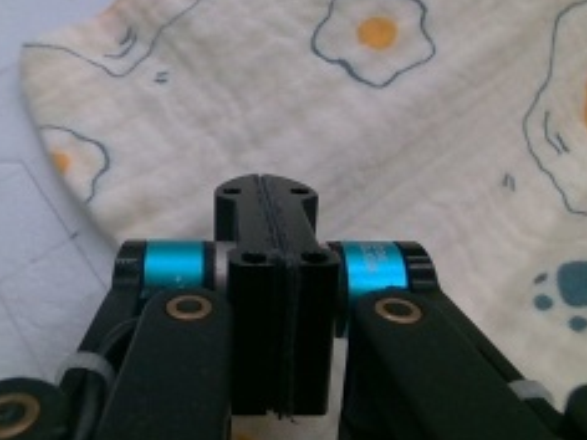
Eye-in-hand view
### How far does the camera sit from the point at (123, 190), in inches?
4.6 in.

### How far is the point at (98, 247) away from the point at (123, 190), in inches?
0.6 in.

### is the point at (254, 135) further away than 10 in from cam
No.

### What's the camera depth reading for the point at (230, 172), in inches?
4.7 in.

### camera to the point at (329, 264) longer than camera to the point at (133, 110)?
No.

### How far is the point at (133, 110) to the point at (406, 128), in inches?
2.7 in.

